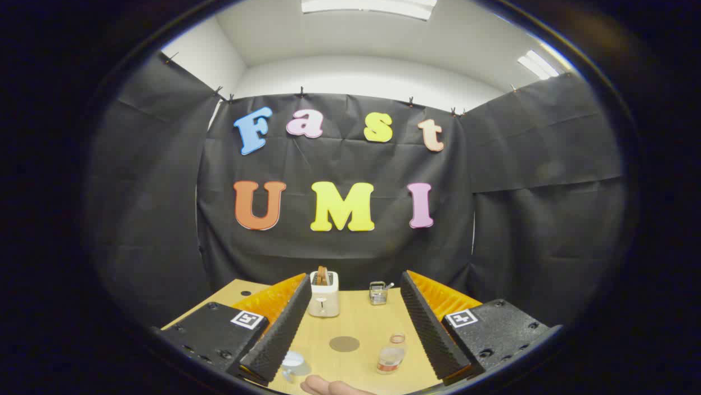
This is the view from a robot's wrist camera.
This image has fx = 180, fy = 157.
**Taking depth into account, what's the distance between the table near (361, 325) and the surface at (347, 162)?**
0.934 m.

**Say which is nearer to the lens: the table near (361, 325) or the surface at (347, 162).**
The table near (361, 325).

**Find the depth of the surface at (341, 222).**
0.971 m.

